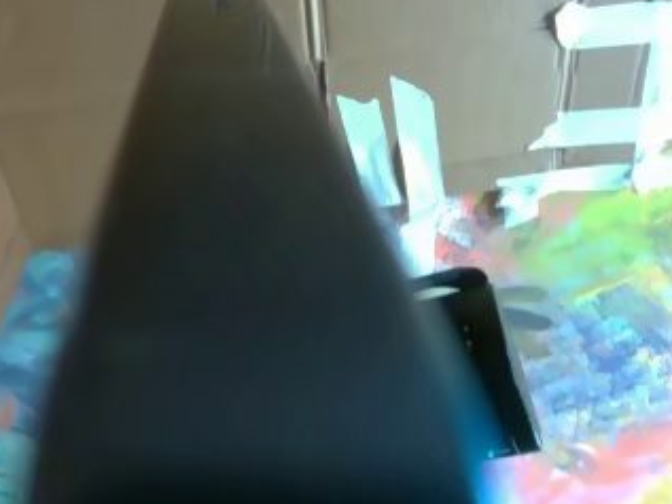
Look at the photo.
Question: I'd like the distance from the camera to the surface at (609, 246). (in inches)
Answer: about 43.1 in

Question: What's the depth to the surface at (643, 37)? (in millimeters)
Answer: about 918 mm

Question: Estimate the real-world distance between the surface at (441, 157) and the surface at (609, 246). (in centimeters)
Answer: about 31.2 cm

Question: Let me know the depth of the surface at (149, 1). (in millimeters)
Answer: about 792 mm

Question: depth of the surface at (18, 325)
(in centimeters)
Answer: about 100.9 cm

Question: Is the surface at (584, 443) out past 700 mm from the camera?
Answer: yes

